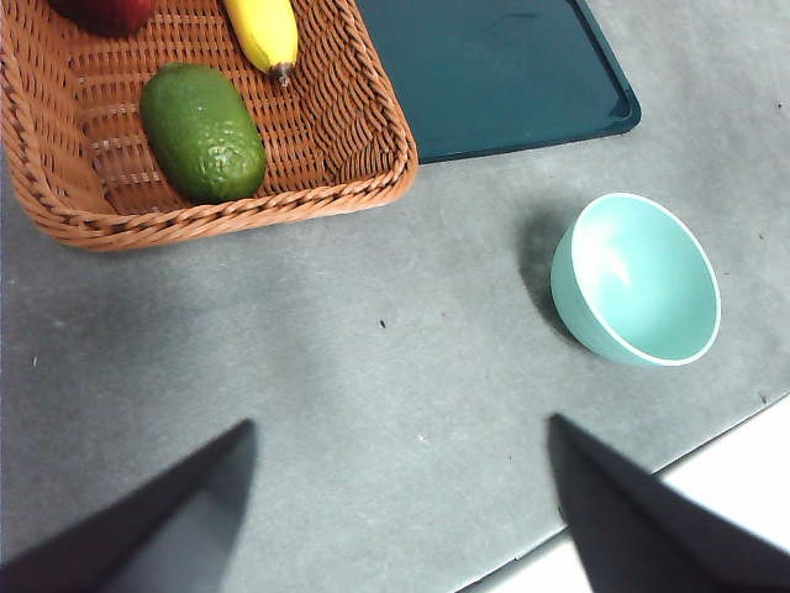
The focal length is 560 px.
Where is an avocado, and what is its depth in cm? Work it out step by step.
Position in the image: (204, 131)
Edges: (155, 154), (248, 112)
Apparent span = √((248 − 155)² + (154 − 112)²) = 102 px
True span ≈ 5.2 cm
Depth = focal length × true span ÷ apparent span = 560 × 5.2 ÷ 102 = 28.5 cm
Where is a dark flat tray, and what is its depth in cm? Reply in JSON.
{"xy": [494, 68], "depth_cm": 46.0}
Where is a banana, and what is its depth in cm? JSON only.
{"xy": [266, 30], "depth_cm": 33.0}
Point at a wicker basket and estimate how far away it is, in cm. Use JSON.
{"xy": [359, 185], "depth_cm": 29.9}
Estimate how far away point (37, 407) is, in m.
0.262
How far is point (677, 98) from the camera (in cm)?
54.7
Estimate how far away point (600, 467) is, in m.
0.095
